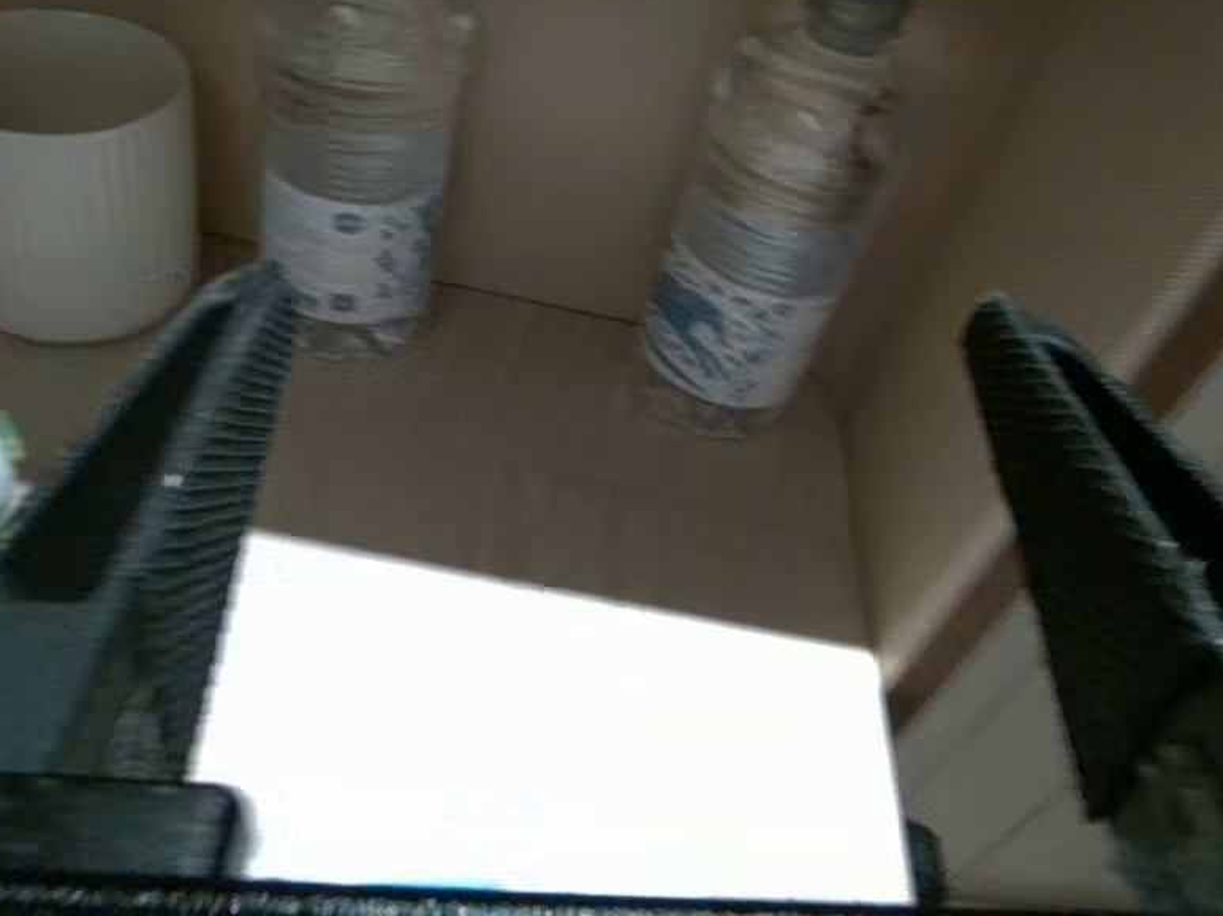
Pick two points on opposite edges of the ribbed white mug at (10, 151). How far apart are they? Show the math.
Physical size ≈ 12.7 cm
Edges: (7, 12), (15, 333)
Apparent size = sqrt((15 - 7)^2 + (333 - 12)^2) = 321 px
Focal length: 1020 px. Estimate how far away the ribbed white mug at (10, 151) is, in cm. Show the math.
Distance = focal length * physical size / apparent size = 1020 * 12.7 / 321 = 40.4 cm
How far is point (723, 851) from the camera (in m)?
0.29
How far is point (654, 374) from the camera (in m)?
0.43
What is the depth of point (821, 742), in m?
0.32
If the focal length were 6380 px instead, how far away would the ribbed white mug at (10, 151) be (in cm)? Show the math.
Distance = focal length * physical size / apparent size = 6380 * 12.7 / 321 = 252.4 cm
